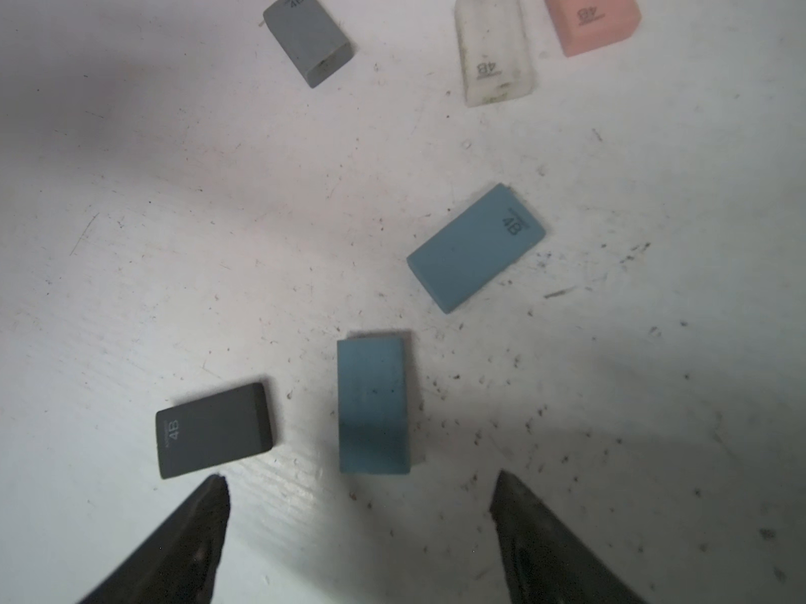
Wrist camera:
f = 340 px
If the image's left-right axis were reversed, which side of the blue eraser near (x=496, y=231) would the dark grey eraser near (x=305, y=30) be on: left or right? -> right
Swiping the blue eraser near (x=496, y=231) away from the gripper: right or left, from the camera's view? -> right
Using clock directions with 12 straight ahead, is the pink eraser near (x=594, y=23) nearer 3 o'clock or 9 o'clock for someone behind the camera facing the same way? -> 3 o'clock
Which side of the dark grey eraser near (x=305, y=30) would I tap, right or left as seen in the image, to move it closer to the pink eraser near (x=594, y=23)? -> left
